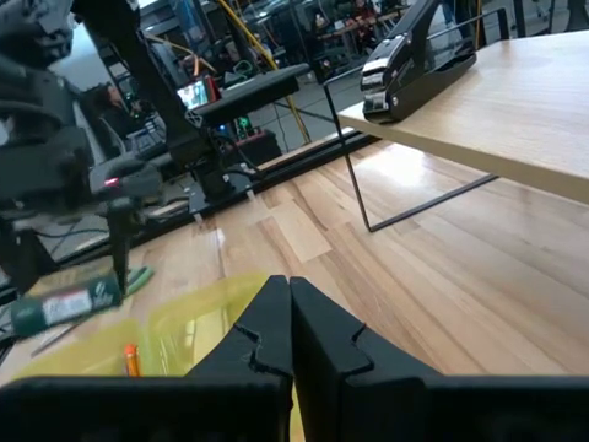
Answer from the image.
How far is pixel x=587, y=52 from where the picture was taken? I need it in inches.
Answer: I'd say 12.2 in.
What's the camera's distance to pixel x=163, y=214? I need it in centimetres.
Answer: Roughly 78.1 cm.
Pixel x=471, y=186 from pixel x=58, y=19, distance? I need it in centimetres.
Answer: Close to 49.0 cm.
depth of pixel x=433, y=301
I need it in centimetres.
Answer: Depth: 36.2 cm.
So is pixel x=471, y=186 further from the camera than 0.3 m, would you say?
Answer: yes
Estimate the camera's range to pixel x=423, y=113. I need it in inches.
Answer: The camera is 12.6 in from pixel x=423, y=113.
